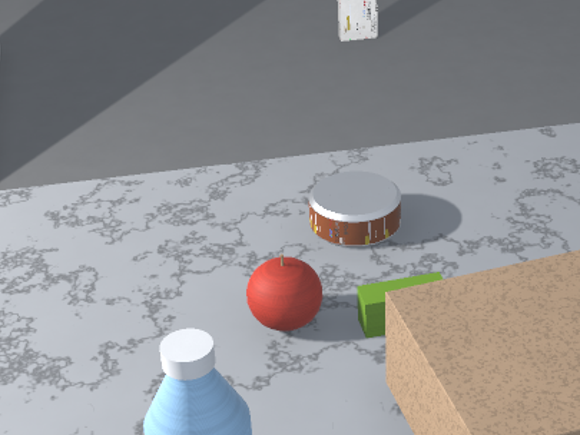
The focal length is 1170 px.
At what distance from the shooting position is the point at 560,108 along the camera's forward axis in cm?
286.3

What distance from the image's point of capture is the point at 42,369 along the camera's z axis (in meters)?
0.940

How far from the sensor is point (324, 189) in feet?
3.543

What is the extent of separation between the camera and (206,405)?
0.661 metres

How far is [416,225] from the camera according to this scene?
1.085m

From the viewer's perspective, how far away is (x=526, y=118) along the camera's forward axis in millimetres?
2829

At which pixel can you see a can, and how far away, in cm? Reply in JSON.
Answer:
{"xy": [355, 209], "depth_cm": 104.8}

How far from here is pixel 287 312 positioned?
930 mm

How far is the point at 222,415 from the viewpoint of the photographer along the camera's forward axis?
66.7 cm
